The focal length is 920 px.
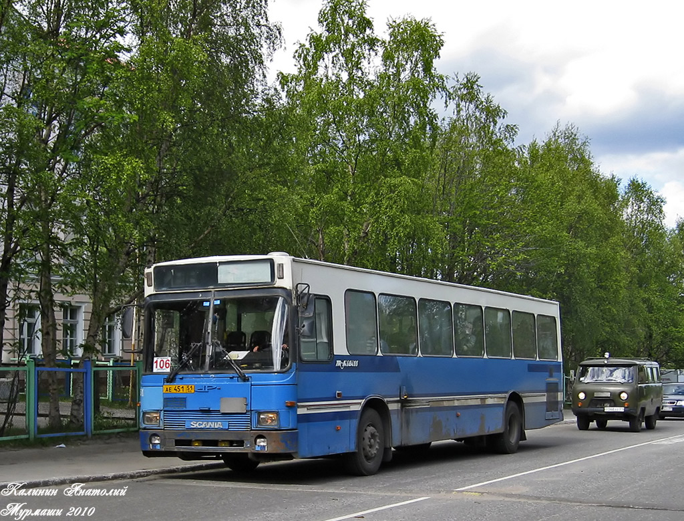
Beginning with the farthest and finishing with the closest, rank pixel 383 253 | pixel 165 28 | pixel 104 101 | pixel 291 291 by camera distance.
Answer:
pixel 383 253
pixel 165 28
pixel 104 101
pixel 291 291

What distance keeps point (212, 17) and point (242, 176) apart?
14.4ft

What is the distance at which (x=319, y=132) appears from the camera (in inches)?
1292

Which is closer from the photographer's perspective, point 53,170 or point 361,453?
point 361,453

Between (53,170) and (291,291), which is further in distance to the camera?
(53,170)

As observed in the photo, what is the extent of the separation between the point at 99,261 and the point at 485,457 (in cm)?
877

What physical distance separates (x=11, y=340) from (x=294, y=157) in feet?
27.8

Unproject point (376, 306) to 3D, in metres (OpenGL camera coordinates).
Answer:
(0.56, -0.75, -14.95)

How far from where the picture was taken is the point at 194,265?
13.5 metres

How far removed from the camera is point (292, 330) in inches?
501

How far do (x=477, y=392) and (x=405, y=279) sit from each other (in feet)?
11.3

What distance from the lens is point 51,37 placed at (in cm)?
1928

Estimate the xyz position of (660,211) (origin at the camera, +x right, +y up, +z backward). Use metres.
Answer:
(22.18, 3.39, -63.94)

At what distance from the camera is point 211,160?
832 inches

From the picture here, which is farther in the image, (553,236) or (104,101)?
(553,236)

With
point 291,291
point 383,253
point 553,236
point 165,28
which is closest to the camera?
point 291,291

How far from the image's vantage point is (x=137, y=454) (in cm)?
1680

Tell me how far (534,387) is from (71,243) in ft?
34.6

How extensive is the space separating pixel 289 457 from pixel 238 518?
2.98m

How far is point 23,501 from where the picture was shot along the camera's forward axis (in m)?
11.2

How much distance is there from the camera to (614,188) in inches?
2185

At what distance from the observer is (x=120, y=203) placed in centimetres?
1750

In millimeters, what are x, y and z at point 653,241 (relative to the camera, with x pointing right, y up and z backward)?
(21291, 1324, -62812)
